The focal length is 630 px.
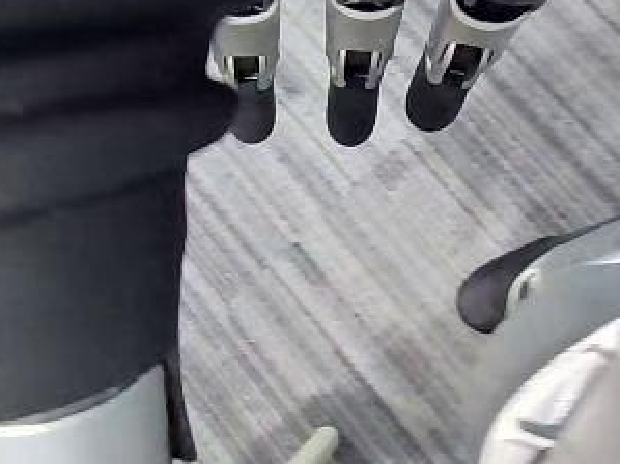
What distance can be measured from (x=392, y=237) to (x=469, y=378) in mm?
149

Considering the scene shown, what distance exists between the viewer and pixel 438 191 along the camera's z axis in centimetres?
60.2

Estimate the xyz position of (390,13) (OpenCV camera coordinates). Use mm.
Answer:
(20, -54, 162)

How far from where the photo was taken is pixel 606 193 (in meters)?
0.568

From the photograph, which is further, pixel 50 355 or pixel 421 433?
pixel 421 433

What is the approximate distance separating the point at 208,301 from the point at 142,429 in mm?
600

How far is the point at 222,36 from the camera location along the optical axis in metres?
0.148

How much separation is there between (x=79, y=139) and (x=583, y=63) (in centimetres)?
61.1

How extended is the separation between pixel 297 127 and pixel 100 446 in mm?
596

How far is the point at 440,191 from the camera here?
1.972 feet

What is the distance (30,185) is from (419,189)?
0.576 m

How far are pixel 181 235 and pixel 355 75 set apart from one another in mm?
139

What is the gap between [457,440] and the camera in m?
0.580

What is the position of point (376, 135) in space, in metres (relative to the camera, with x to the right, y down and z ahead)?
(0.063, -0.093, 0.620)

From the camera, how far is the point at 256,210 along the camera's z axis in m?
0.645

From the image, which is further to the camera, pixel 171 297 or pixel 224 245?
pixel 224 245

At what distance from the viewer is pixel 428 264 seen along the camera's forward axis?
1.963ft

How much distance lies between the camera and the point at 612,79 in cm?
57.5

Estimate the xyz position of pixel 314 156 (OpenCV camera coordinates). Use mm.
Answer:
(3, -75, 633)

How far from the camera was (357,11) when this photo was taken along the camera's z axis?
159 millimetres

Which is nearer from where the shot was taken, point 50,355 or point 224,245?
point 50,355
